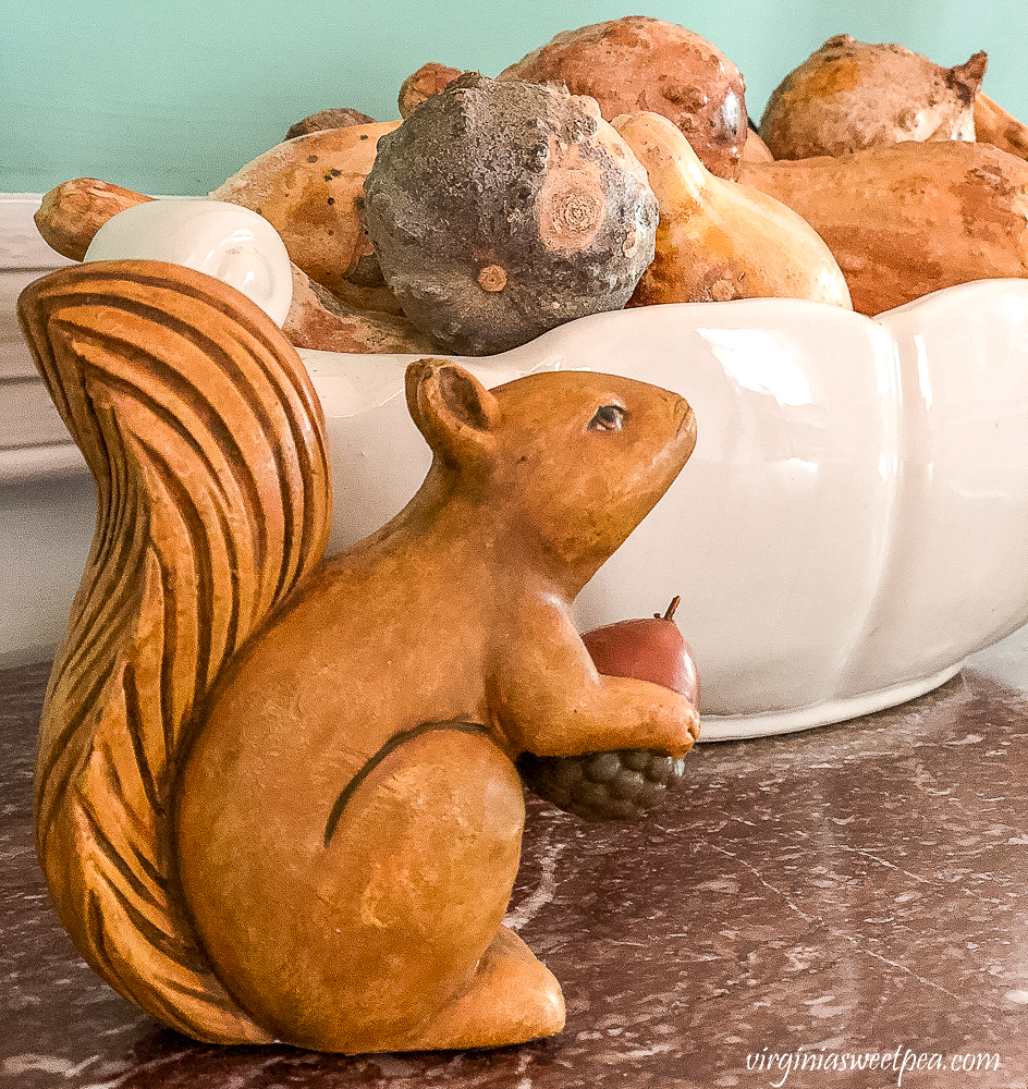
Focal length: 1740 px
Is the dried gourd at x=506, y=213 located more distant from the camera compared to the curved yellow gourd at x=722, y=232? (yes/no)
No.
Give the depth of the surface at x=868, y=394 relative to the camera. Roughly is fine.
Somewhere near 59 cm.
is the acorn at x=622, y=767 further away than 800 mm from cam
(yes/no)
No.
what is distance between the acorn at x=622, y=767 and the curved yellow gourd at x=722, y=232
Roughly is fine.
Roughly 24 cm.
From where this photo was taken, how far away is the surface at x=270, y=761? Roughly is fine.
41 cm, roughly.
